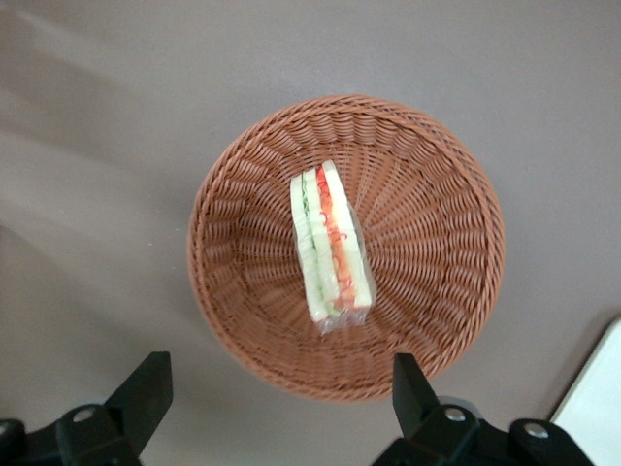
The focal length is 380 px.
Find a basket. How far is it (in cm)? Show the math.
Position in the image: (421, 196)
Edge pixels: (199, 306), (492, 189)
Size in pixels = √((492 − 199)² + (306 − 189)²) = 315 px
Actual size ≈ 29.1 cm
Distance = focal length × actual size / size in pixels = 380 × 29.1 / 315 = 35.1 cm
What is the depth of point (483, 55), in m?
0.359
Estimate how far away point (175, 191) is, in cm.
40.0
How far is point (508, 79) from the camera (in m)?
0.361
